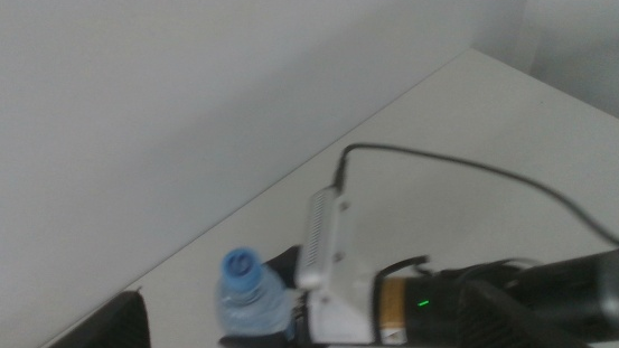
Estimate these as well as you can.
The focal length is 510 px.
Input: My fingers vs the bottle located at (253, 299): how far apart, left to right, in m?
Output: left by 0.03 metres
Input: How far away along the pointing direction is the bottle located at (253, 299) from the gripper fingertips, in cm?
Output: 26 centimetres
